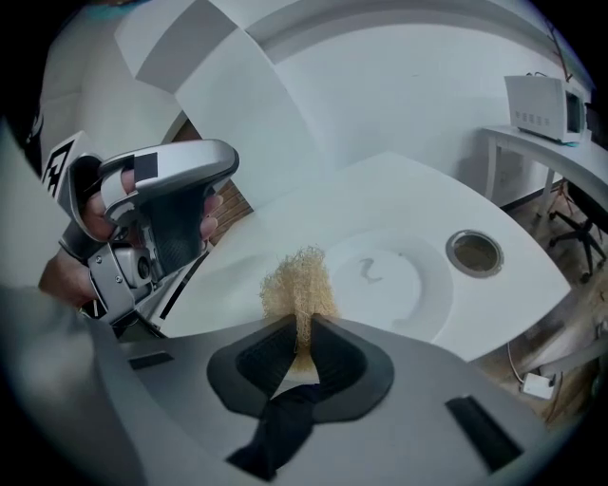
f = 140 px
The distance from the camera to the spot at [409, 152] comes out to 53.7 cm.
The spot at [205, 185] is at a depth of 9.2 cm.
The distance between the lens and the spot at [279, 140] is 46.5 cm.
